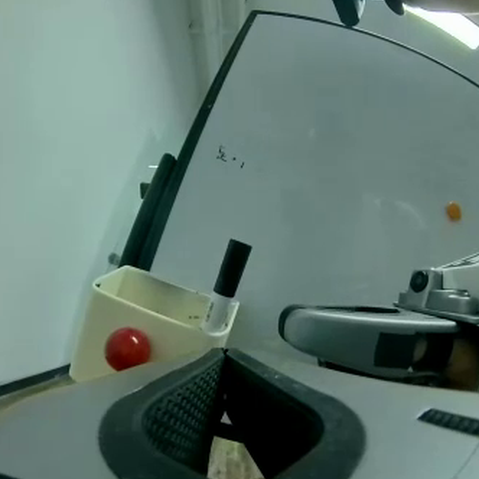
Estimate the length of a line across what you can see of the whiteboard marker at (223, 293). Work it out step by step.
True span ≈ 7.0 cm
Endpoints: (210, 332), (240, 243)
Span in the image = sqrt((240 - 210)^2 + (332 - 243)^2) = 94 px
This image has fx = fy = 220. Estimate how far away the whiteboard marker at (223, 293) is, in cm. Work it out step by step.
Depth = focal length * true span / span in the image = 220 * 7.0 / 94 = 16.4 cm
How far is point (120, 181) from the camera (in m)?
1.60
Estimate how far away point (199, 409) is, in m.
0.08
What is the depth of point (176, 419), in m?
0.07
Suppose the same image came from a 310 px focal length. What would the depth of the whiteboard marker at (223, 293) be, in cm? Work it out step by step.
Depth = focal length * true span / span in the image = 310 * 7.0 / 94 = 23.1 cm
